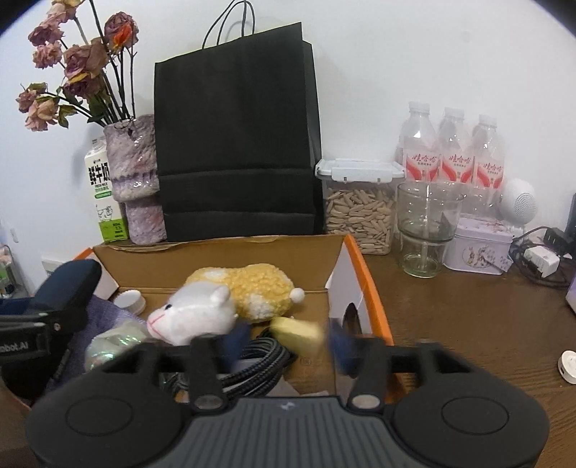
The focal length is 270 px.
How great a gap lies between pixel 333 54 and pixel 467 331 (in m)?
0.433

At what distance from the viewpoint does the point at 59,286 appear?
162mm

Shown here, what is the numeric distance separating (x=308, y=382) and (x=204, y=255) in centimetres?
17.0

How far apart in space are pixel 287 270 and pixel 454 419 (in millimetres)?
240

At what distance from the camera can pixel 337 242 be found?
0.874 feet

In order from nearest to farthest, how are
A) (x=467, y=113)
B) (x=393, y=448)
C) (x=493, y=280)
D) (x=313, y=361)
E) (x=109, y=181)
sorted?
(x=393, y=448)
(x=313, y=361)
(x=493, y=280)
(x=467, y=113)
(x=109, y=181)

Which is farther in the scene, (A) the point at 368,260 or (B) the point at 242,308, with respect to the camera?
(A) the point at 368,260

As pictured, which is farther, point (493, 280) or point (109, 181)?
point (109, 181)

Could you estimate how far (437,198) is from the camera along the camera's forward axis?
0.321 m

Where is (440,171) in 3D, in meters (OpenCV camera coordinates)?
(0.225, -0.132, 0.336)

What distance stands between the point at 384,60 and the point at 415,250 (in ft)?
1.006

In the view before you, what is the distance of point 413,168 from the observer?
33.7cm

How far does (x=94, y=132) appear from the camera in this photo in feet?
1.625

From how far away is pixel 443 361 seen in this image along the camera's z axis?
0.075m

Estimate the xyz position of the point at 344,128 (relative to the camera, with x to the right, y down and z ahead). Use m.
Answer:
(0.090, -0.216, 0.394)

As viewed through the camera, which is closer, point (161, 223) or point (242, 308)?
point (242, 308)

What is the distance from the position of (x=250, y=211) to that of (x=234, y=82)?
18.9cm

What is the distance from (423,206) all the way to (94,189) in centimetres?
60.7

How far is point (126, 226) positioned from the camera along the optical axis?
0.496m

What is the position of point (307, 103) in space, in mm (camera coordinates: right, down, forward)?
(24, -198, 296)

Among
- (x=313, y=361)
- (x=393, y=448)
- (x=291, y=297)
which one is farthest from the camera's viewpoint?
(x=291, y=297)

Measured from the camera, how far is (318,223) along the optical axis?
0.367 m

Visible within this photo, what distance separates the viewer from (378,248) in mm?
365
